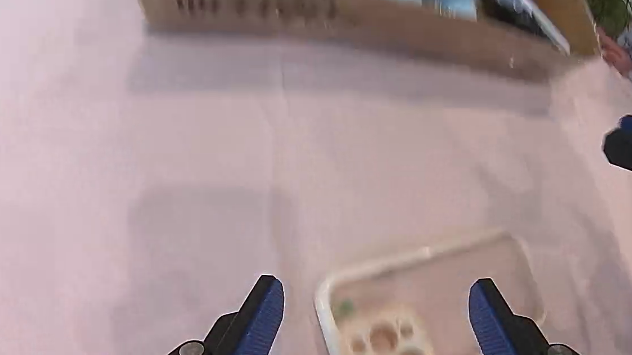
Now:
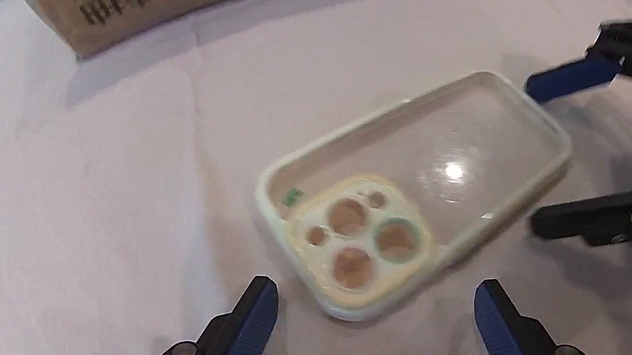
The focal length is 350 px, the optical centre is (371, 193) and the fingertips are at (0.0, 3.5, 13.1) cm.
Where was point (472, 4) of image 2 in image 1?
[527, 145]
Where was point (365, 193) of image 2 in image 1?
[400, 321]
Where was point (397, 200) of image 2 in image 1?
[419, 334]
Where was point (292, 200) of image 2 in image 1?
[346, 312]
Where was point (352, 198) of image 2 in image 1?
[390, 323]
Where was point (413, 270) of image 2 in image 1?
out of view
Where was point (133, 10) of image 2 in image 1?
[229, 15]
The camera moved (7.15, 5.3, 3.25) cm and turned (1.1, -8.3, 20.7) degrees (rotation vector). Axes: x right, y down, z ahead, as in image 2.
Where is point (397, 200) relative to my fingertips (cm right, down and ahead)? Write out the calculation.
Same point in image 1: (419, 334)
Lens distortion: too large to triangulate
Depth ≈ 12.6 cm
Right of the camera = (x − centre x) × depth ÷ focal length = (397 − 371) × 12.6 ÷ 350 = 0.9 cm
Down from the camera = (y − centre y) × depth ÷ focal length = (200 − 193) × 12.6 ÷ 350 = 0.3 cm
Offset = (right, down, depth) − fingertips = (0.9, 0.3, 12.6) − (0.0, 3.5, 13.1) = (0.9, -3.2, -0.5) cm
Between the fingers? no
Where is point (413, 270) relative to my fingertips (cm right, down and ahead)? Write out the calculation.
Same point in image 1: out of view, so can't triangulate
Depth ≈ 11.6 cm
Right of the camera = (x − centre x) × depth ÷ focal length = (413 − 371) × 11.6 ÷ 350 = 1.4 cm
Down from the camera = (y − centre y) × depth ÷ focal length = (270 − 193) × 11.6 ÷ 350 = 2.6 cm
Offset = (right, down, depth) − fingertips = (1.4, 2.6, 11.6) − (0.0, 3.5, 13.1) = (1.4, -0.9, -1.5) cm
Between the fingers? maybe
